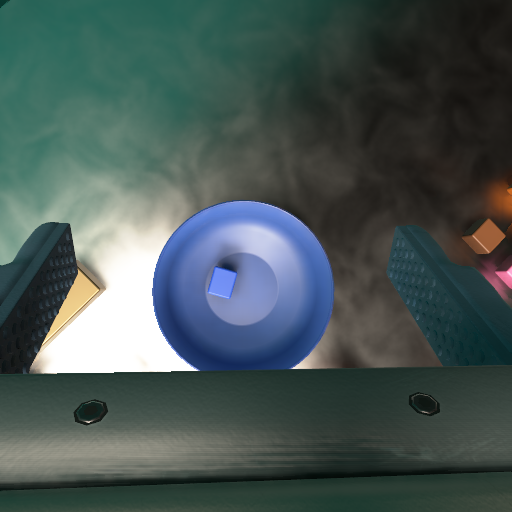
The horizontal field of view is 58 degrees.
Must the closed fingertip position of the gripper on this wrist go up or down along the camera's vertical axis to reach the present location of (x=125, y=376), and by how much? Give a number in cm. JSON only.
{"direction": "down", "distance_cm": 2.2}

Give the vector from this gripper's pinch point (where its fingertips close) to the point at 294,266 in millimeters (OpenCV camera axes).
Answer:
(44, 13, 284)

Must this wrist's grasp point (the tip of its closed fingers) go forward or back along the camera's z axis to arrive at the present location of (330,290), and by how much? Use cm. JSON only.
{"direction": "forward", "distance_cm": 25.1}

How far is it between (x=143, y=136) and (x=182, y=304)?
0.551 feet

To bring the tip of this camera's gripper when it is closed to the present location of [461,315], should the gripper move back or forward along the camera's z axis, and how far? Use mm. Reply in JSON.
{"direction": "back", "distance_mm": 45}

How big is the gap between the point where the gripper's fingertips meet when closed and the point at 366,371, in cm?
9.2

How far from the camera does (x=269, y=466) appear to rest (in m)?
0.061

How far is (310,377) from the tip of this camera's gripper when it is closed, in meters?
0.092

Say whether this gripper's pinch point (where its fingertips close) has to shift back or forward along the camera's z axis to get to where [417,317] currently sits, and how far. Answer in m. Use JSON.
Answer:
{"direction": "back", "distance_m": 0.019}

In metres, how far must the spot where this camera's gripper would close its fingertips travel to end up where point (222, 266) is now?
0.287

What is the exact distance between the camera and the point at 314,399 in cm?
7.2

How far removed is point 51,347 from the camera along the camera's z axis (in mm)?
440

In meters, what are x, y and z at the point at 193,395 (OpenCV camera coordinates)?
(-0.010, 0.022, 0.072)

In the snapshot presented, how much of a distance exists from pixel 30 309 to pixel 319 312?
0.329 meters

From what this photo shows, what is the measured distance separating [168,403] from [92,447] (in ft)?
0.040

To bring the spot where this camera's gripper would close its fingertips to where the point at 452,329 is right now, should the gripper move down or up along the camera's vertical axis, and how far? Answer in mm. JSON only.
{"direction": "down", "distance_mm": 22}

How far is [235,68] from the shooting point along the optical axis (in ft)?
1.522

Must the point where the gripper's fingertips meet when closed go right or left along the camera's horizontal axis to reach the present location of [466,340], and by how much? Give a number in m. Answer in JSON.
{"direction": "right", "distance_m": 0.060}

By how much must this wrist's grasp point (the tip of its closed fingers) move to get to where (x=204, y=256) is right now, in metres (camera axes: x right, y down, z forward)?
(-0.042, 0.003, 0.280)

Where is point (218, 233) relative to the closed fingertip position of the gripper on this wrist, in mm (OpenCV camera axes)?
(-29, -19, 278)
